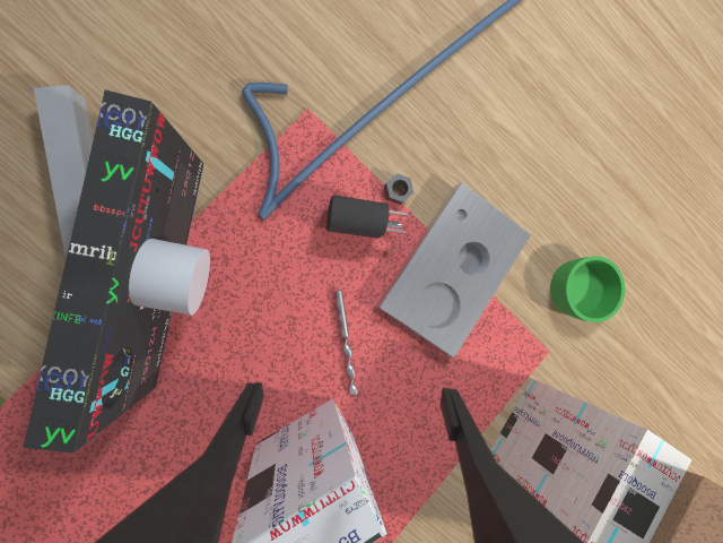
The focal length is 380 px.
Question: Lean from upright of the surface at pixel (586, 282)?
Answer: 90°

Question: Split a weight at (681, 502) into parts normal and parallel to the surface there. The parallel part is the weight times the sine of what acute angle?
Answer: 57°

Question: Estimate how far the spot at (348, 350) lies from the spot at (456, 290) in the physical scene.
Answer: 0.09 m

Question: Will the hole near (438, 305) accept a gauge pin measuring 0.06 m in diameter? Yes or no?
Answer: no

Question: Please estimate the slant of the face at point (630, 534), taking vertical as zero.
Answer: 90°

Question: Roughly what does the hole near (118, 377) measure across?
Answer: 0.03 m

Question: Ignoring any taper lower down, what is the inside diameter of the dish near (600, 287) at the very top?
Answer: 0.05 m

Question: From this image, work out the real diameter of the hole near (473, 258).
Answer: 0.03 m

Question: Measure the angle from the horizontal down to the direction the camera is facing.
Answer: 80°

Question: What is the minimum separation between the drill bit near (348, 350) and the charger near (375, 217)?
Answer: 0.04 m

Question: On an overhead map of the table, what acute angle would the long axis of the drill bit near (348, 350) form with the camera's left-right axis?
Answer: 81°

